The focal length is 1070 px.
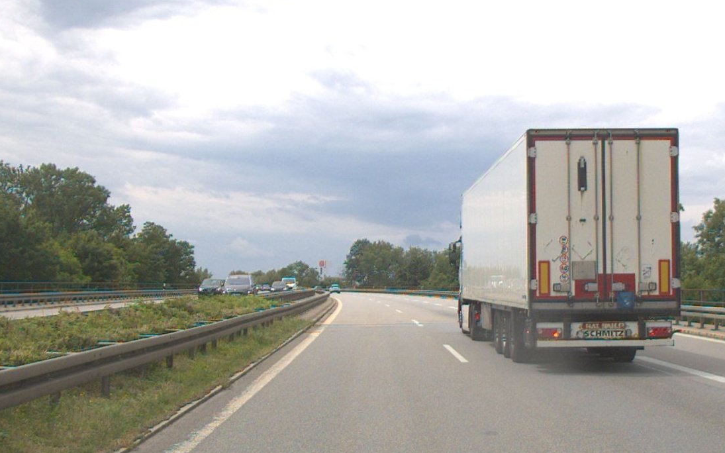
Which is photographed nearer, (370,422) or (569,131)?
(370,422)

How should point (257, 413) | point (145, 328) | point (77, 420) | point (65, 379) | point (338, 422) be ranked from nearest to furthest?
point (65, 379), point (77, 420), point (338, 422), point (257, 413), point (145, 328)

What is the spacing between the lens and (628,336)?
17.1 metres

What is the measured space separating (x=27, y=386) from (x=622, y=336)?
10.9m

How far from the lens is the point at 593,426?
11.9 metres

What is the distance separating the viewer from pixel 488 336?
89.7ft

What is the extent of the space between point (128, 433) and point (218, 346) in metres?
11.1

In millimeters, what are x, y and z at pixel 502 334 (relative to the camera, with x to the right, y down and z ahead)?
(3025, 2235, 23009)

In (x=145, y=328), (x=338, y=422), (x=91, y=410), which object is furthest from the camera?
(x=145, y=328)

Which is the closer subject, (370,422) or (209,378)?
(370,422)

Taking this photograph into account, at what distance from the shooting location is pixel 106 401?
1266cm

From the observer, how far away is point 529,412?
13.3m

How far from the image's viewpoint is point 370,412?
13486 millimetres

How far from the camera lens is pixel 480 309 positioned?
27699mm

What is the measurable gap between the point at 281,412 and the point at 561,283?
5.56 metres

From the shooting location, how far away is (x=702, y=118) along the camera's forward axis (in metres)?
17.0

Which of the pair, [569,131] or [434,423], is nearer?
[434,423]

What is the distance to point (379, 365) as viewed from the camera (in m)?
21.2

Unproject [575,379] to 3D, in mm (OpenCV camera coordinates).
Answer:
(3528, 2423, 17573)

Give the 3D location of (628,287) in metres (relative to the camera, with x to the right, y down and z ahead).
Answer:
(4.25, 0.93, 16.94)

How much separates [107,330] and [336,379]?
458 centimetres

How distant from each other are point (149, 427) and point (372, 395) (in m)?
4.81

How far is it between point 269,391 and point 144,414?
180 inches
